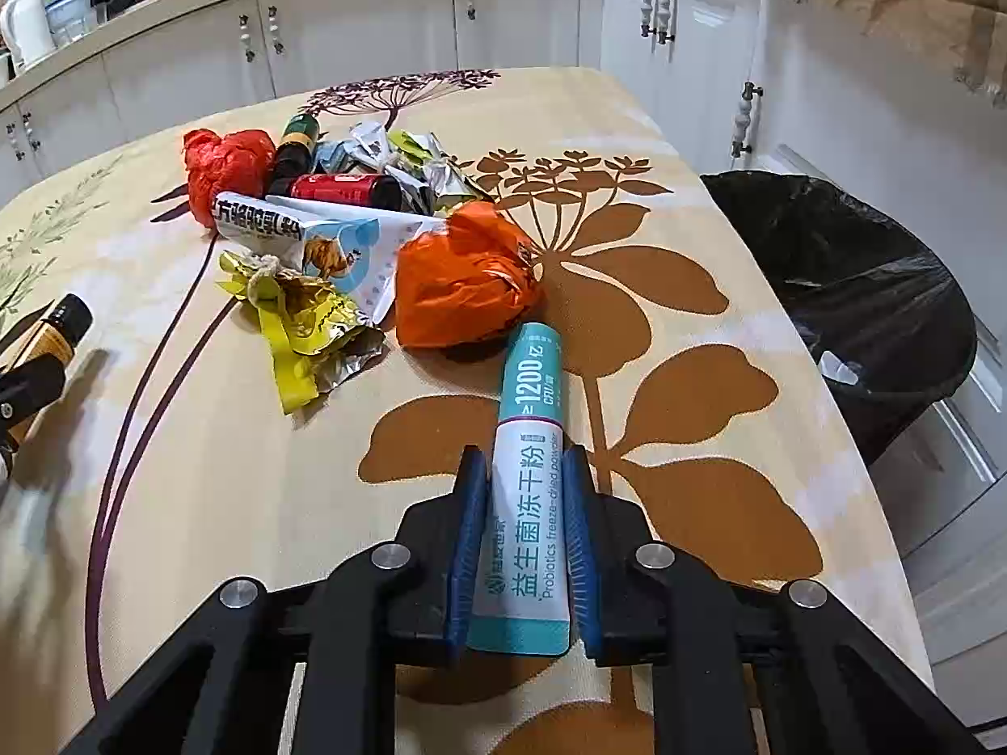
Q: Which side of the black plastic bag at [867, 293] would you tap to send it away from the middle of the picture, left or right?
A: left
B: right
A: A
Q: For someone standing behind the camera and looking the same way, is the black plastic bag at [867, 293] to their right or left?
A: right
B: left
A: A
